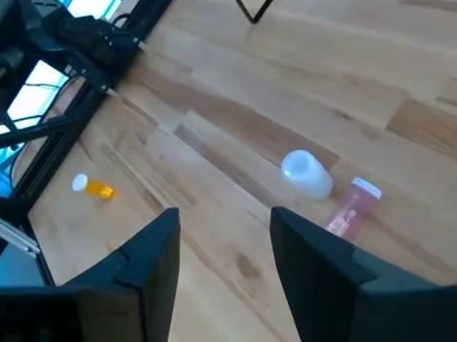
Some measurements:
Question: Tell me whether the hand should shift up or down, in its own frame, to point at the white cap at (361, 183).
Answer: You'd move down.

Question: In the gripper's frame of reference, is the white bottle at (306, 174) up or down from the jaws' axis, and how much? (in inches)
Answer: It's 2.0 in down.

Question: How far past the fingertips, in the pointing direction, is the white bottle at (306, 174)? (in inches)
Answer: Approximately 6.5 in.

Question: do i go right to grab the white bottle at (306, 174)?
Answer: yep

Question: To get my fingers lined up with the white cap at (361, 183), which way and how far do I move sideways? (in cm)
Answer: Should be 13.5 cm to the right.

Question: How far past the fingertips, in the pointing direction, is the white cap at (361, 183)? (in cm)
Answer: The white cap at (361, 183) is 16.7 cm ahead.

